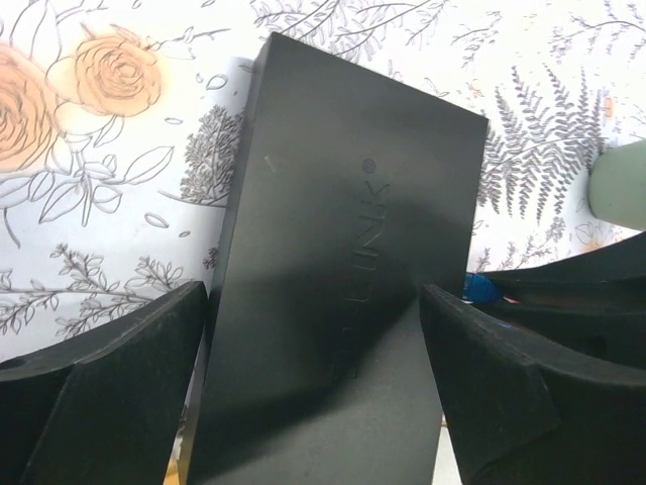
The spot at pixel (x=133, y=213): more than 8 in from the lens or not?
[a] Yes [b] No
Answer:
b
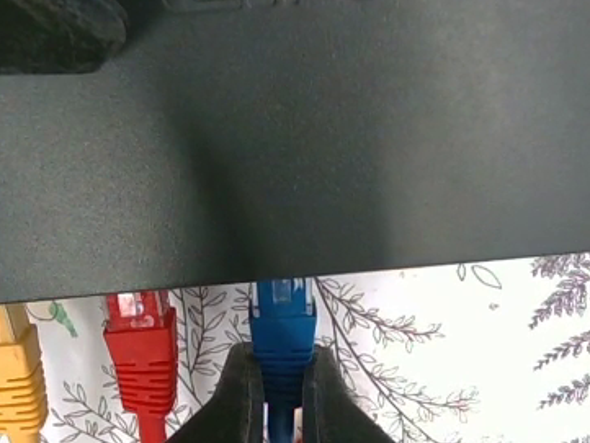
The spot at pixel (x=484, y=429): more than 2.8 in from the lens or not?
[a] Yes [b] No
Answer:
a
